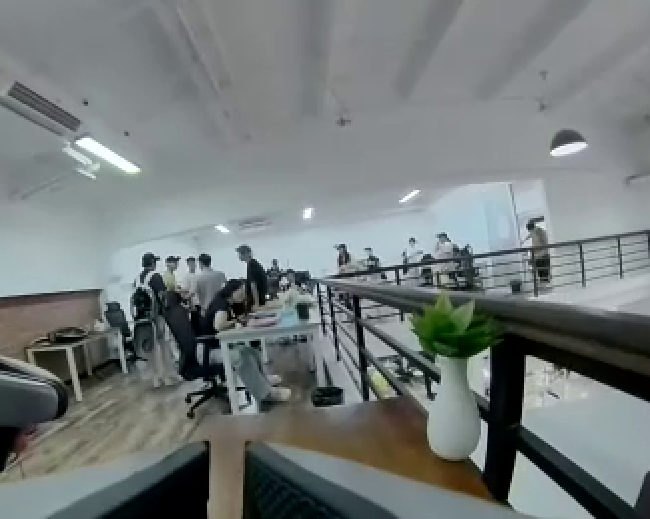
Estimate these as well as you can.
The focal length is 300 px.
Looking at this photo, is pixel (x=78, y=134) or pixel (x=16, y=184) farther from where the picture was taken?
pixel (x=16, y=184)

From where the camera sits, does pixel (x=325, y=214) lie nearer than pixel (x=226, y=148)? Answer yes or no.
no

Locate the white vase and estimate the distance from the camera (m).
(x=455, y=398), 0.54 metres

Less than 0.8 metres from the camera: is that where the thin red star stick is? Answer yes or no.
not found

